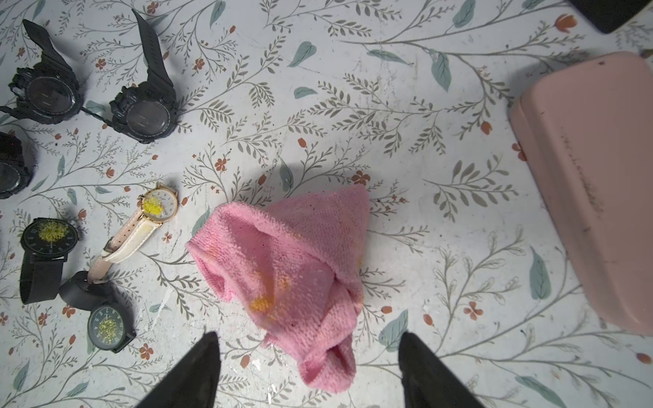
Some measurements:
<question>Report the point-to-point distance between the point at (x=84, y=192) and the point at (x=322, y=304).
(A) 60.3 centimeters
(B) 30.7 centimeters
(C) 7.9 centimeters
(D) 15.6 centimeters</question>
<answer>B</answer>
<question>Which is nearer to us in this shot, the point at (x=322, y=304) or the point at (x=84, y=192)?
(A) the point at (x=84, y=192)
(B) the point at (x=322, y=304)</question>
<answer>B</answer>
<question>between the point at (x=343, y=93) and the point at (x=283, y=342) which is further from camera
(A) the point at (x=343, y=93)
(B) the point at (x=283, y=342)</question>
<answer>A</answer>
<question>Between the point at (x=343, y=93) and the point at (x=526, y=40), what's the distance?
(A) 8.5 centimeters
(B) 15.7 centimeters</question>
<answer>B</answer>
<question>The point at (x=283, y=342) is how far from the point at (x=155, y=388)?
(A) 8.2 centimeters
(B) 3.8 centimeters
(C) 1.7 centimeters
(D) 0.8 centimeters</question>
<answer>A</answer>
<question>Find the distance between the point at (x=372, y=87) and the camera.
(A) 242.3 centimeters
(B) 51.0 centimeters
(C) 111.2 centimeters
(D) 23.4 centimeters</question>
<answer>D</answer>
<question>What depth does the camera see the point at (x=526, y=40) at?
(A) 99.6 centimeters
(B) 22.0 centimeters
(C) 46.8 centimeters</question>
<answer>B</answer>
<question>What depth would a depth sensor at the camera report for the point at (x=155, y=388)?
(A) 6.5 centimeters
(B) 3.6 centimeters</question>
<answer>A</answer>
